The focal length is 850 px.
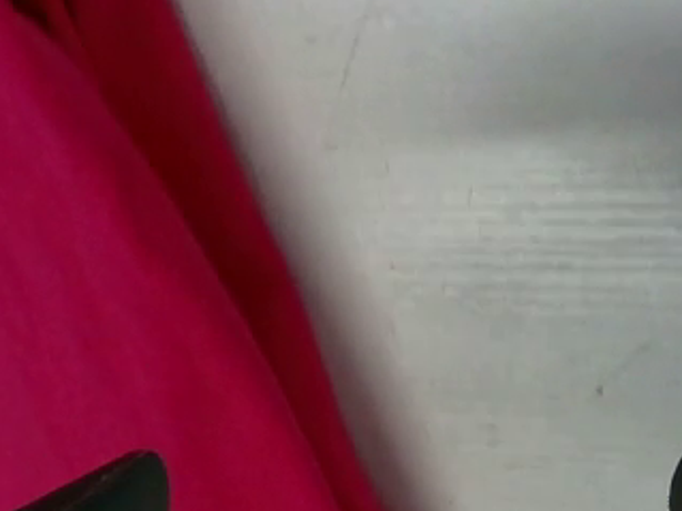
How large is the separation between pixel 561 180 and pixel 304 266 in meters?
0.075

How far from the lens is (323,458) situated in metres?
0.237

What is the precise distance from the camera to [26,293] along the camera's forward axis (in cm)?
23.9

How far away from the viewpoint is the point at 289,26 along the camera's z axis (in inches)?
8.03

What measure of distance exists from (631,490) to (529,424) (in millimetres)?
32

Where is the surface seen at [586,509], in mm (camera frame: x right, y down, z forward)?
(68, 70, 221)

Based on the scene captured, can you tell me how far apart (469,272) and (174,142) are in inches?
3.21

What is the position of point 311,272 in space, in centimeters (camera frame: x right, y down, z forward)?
(-0.8, 0.5, 23.1)

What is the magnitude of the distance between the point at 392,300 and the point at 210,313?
0.154 ft

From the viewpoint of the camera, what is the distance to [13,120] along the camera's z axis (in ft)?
0.685

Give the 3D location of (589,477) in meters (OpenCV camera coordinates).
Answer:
(0.067, 0.060, 0.217)

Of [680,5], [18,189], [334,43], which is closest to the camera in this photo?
[680,5]

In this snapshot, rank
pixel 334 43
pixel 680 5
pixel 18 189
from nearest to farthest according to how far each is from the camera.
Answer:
pixel 680 5, pixel 334 43, pixel 18 189

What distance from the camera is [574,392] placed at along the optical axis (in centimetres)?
20.9

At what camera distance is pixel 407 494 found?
0.249 m

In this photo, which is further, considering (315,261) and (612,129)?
(315,261)

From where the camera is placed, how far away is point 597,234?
0.189m

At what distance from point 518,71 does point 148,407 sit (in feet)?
0.438

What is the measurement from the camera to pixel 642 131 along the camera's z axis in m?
0.176

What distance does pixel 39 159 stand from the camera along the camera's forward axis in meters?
0.210

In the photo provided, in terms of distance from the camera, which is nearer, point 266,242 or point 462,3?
point 462,3

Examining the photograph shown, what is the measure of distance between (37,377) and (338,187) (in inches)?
4.30
